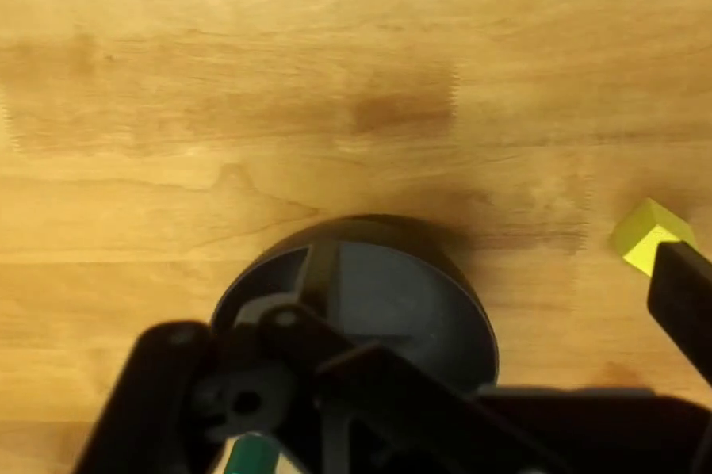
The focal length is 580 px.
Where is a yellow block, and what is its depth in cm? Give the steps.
Position in the image: (652, 227)
Edges: (630, 263), (677, 216)
Size in pixels = sqrt((677 - 630)**2 + (263 - 216)**2) = 66 px
Real size ~ 4.1 cm
Distance from the camera = focal length * real size / size in pixels = 580 * 4.1 / 66 = 36.0 cm
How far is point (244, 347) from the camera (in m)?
0.11
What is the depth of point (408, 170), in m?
0.36
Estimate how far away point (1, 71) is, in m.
0.35
